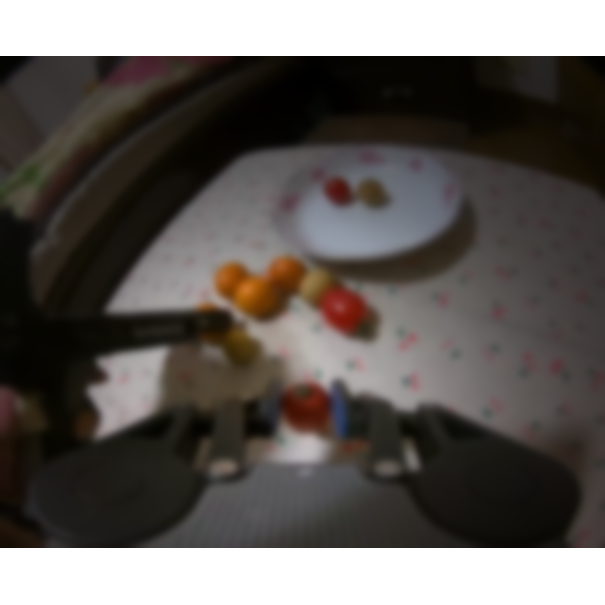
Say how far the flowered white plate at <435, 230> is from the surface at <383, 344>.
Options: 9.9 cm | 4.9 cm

9.9 cm

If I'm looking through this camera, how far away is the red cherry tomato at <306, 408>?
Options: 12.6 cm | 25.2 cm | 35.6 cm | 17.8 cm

12.6 cm

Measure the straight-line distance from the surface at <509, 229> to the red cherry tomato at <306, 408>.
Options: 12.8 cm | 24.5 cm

24.5 cm

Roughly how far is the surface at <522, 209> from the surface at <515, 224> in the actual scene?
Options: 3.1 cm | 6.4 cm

3.1 cm

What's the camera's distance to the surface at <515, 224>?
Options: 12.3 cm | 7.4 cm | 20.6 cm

20.6 cm

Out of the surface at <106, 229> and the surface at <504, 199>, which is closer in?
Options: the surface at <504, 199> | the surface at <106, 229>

the surface at <504, 199>

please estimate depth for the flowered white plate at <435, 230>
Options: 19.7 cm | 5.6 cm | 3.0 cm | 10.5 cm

19.7 cm

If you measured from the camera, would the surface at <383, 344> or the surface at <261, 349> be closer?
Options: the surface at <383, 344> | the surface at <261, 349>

the surface at <383, 344>

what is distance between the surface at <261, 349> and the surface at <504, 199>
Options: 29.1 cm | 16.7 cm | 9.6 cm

29.1 cm

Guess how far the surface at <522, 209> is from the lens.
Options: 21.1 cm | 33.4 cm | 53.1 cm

21.1 cm

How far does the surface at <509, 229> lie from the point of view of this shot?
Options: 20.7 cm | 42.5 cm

20.7 cm

